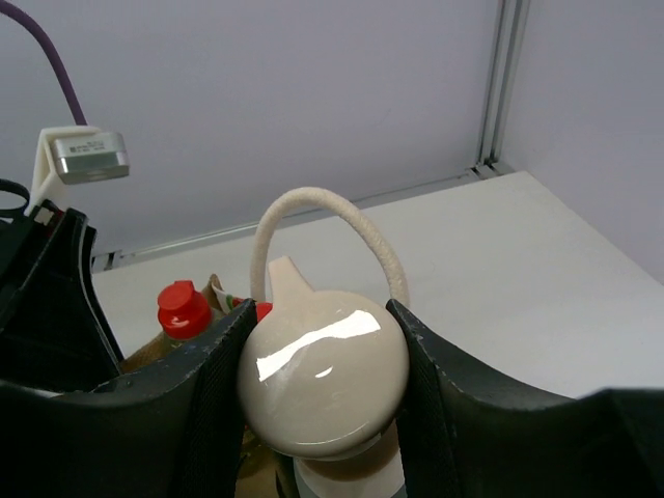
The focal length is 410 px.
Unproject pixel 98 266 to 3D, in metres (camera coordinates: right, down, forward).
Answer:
(-0.357, 0.021, 0.616)

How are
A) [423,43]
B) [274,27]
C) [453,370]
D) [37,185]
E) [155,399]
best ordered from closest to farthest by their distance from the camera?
[155,399], [453,370], [37,185], [274,27], [423,43]

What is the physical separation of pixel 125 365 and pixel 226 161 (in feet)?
1.37

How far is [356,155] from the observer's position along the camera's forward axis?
66.6 cm

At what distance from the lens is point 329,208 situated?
0.22 m

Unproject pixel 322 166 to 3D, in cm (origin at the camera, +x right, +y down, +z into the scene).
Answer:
(-1.6, -14.0, 66.5)

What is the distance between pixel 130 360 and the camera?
270 millimetres

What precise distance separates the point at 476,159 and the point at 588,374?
0.44 meters

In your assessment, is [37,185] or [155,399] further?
[37,185]

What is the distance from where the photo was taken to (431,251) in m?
0.53

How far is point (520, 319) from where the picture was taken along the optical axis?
17.45 inches

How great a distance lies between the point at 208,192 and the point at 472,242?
0.41 meters

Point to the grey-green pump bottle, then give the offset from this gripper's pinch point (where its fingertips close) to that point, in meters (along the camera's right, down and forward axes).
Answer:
(316, 374), offset (0.000, 0.011, -0.046)

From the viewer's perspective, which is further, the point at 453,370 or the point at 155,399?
the point at 453,370

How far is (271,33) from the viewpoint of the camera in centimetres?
52.8

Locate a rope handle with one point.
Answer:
(324, 202)

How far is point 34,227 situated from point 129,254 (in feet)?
1.40

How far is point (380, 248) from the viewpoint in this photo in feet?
0.68

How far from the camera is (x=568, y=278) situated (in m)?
0.48
